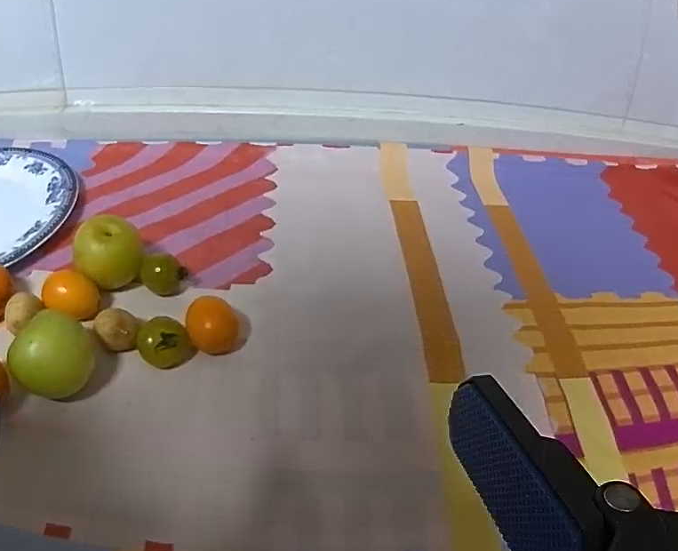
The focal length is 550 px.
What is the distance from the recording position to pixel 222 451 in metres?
0.27

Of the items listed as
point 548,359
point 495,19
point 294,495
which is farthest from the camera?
point 495,19

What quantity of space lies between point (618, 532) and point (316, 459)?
22.1 centimetres

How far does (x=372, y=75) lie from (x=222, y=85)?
0.14m

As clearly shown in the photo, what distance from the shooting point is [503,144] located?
0.52 m

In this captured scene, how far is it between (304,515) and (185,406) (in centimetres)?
9.1

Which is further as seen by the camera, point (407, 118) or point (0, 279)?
point (407, 118)

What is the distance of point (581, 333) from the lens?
0.36 metres

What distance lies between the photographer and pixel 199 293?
14.15 inches

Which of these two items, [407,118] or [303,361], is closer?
[303,361]

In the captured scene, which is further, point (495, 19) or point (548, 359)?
point (495, 19)

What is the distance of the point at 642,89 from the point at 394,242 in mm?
343

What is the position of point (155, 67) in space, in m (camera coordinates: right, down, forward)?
(-0.167, -0.193, 0.463)

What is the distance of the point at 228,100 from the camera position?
0.49 meters

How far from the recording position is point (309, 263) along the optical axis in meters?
0.40

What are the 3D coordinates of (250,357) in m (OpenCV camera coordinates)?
(-0.052, 0.049, 0.322)

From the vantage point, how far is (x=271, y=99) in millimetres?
493

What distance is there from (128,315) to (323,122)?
0.903ft

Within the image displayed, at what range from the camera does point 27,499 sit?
0.23m

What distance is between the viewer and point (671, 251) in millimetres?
449

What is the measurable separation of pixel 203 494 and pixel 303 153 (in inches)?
13.26

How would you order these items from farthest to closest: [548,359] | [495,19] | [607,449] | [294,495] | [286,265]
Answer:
[495,19] → [286,265] → [548,359] → [607,449] → [294,495]

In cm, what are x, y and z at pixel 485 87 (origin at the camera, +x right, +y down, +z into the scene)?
(14.8, -17.6, 49.9)
